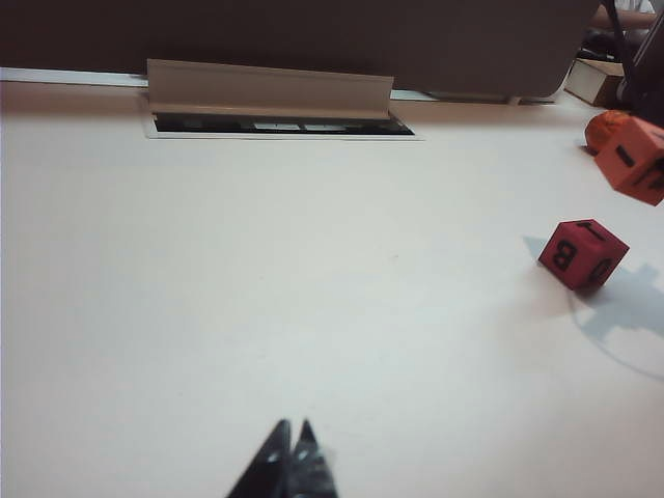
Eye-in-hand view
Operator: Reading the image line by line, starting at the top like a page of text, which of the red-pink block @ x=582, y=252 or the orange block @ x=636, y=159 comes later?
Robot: The red-pink block.
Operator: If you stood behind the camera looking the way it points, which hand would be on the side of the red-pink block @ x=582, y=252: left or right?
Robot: Right.
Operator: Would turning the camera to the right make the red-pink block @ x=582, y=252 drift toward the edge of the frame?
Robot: No.
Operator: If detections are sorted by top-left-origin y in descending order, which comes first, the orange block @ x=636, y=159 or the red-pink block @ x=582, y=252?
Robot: The red-pink block.
